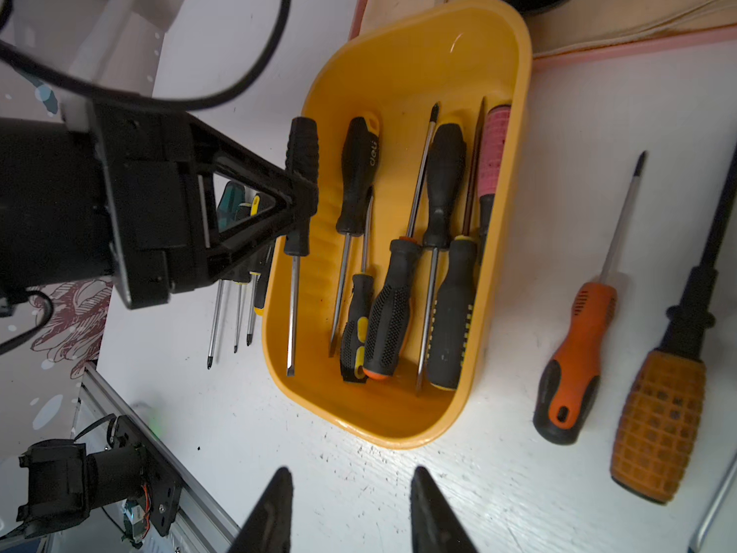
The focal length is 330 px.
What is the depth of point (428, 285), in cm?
24.7
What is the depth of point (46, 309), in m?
0.557
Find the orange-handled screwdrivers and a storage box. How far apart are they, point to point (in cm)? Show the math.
Orange-handled screwdrivers: pixel (575, 354), depth: about 17.7 cm
Storage box: pixel (383, 433), depth: about 19.0 cm
Gap across the image: about 11.0 cm
Depth gap = 19.0 - 17.7 = 1.3 cm
Distance = sqrt(gap across the image^2 + depth gap^2) = sqrt(11.0^2 + 1.3^2) = 11.1 cm
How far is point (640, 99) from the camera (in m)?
0.188
